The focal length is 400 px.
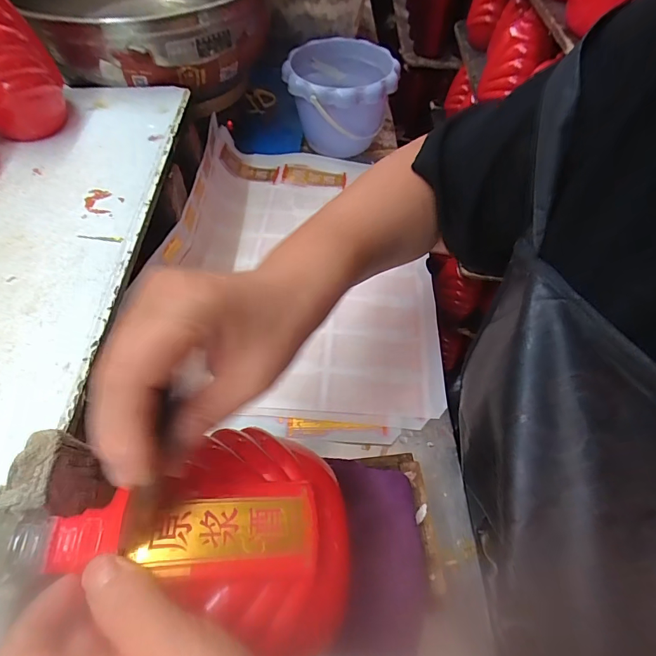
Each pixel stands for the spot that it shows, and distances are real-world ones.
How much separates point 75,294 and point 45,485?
154 mm

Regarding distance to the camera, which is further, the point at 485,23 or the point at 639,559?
the point at 485,23

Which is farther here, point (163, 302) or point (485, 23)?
point (485, 23)

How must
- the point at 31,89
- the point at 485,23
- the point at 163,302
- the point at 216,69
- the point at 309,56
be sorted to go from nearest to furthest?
the point at 163,302, the point at 31,89, the point at 216,69, the point at 309,56, the point at 485,23

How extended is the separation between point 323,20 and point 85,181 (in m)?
0.641

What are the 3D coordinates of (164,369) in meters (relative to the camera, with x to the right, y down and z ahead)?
(-0.065, 0.016, 0.160)

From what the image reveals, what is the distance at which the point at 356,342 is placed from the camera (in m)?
0.432

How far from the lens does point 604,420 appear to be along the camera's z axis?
20.3 cm

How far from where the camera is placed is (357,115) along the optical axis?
558 millimetres

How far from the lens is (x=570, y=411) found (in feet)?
0.709

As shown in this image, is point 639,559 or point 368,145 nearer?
point 639,559

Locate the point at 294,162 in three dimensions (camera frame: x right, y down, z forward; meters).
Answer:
(-0.050, -0.246, 0.604)

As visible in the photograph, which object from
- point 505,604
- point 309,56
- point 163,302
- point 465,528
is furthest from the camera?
point 309,56

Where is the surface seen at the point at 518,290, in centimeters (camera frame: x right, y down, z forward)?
(11.6, -2.3, 24.7)

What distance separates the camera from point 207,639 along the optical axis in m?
0.156

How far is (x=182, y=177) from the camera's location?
0.432 m

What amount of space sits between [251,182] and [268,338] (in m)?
0.463

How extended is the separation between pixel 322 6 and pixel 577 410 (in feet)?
2.785

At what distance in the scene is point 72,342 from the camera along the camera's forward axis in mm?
283

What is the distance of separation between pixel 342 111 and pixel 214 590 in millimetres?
554

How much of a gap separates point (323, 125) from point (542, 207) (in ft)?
1.372

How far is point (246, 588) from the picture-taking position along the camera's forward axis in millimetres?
192

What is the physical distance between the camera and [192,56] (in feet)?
1.499
